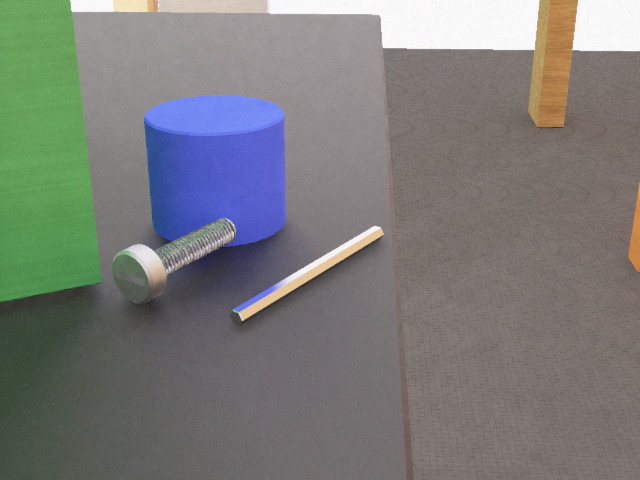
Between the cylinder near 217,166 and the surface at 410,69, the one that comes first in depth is the cylinder near 217,166.
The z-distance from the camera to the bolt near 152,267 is 0.289 m.
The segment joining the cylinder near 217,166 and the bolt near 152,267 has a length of 0.053 m.
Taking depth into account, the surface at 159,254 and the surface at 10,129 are 0.063 m apart.
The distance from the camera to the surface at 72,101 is 0.279 m.
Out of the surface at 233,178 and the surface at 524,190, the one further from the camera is the surface at 524,190.
